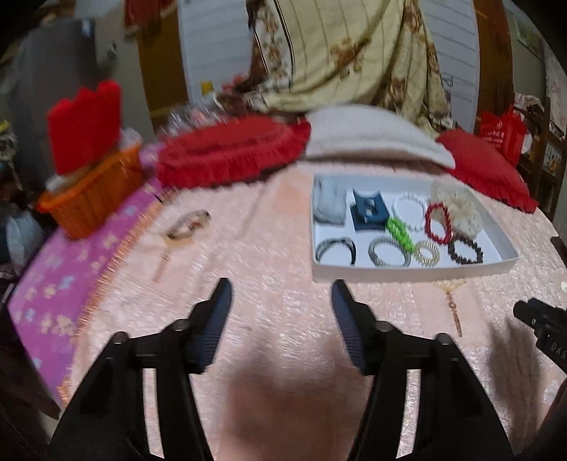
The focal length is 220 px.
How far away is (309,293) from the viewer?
228 millimetres

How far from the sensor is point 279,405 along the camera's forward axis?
13.9cm

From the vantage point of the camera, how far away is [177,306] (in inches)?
8.68

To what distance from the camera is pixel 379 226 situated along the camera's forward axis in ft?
0.95

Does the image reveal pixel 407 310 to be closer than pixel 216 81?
Yes

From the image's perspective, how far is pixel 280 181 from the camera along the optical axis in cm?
39.7

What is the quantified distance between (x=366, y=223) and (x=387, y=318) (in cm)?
14.3

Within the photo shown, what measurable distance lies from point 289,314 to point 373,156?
0.42 metres

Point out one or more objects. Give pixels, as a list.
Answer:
- dark bracelet (188, 223)
- orange basket (92, 195)
- purple flowered cloth (53, 284)

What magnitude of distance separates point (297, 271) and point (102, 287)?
29.1 centimetres

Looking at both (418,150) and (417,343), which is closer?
(417,343)

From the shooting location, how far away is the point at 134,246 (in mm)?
305

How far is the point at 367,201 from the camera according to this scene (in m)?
0.31

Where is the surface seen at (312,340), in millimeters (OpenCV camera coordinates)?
(29, 102, 186)

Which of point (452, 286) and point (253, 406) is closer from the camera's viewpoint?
point (253, 406)

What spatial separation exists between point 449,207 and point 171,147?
59.2 cm

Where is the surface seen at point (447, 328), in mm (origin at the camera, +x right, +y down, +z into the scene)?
(180, 105, 167)

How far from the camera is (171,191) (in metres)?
0.44
